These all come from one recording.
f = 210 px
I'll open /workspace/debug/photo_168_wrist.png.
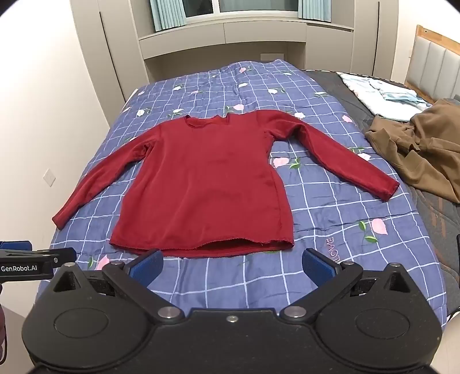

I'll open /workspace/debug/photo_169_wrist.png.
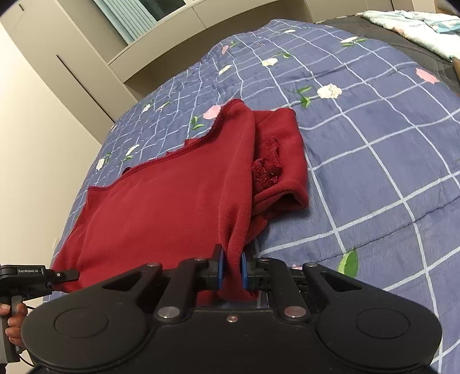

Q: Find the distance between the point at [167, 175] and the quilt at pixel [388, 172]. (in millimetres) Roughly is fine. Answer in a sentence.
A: That's roughly 261 mm.
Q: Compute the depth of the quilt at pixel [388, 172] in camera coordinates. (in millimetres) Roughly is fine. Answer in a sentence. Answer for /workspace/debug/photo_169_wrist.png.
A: It's roughly 158 mm from the lens.
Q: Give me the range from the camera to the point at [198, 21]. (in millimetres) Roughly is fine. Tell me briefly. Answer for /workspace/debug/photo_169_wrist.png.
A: Maybe 975 mm.
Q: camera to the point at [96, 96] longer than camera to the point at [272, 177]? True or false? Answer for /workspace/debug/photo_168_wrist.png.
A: true
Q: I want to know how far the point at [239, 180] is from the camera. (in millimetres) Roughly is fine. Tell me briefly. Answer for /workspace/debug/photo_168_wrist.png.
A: Maybe 486 mm.
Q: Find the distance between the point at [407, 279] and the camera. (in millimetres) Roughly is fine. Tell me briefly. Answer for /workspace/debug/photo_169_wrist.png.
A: Approximately 104 mm.
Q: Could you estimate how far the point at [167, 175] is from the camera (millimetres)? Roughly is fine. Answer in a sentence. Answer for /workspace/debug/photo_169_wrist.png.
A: The camera is 280 mm from the point at [167, 175].
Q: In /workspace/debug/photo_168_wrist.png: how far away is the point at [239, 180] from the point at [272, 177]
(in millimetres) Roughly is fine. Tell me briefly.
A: Estimated: 75 mm.
